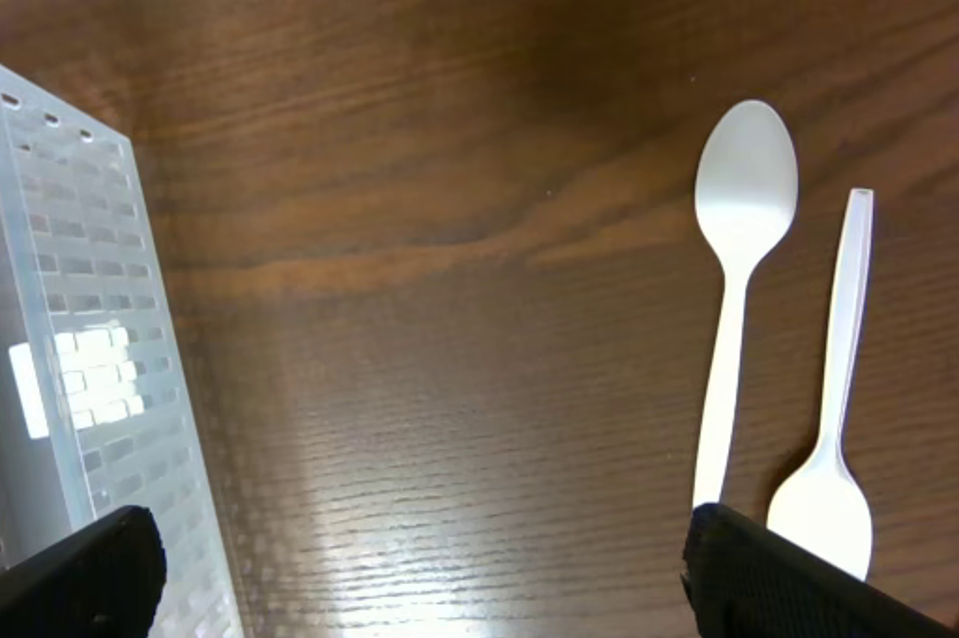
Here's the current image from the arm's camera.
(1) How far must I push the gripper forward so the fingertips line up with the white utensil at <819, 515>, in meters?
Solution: It's 0.112 m.
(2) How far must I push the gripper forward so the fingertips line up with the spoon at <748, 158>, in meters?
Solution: It's 0.169 m.
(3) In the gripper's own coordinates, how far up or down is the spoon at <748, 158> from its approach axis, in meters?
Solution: The up/down move of the end effector in its own frame that lines it up with the spoon at <748, 158> is 0.036 m up.
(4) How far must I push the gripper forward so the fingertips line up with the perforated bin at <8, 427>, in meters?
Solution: It's 0.169 m.
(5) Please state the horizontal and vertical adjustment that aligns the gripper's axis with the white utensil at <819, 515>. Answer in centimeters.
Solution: Move the gripper 15.7 cm right and 9.0 cm down.
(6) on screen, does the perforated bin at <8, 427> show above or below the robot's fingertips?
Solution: In the picture, the perforated bin at <8, 427> is above the robot's fingertips.
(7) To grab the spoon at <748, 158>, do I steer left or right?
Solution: Right, no doubt.
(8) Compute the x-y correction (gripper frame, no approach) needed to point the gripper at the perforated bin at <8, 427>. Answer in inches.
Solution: Move 7.6 in left and 3.5 in down.
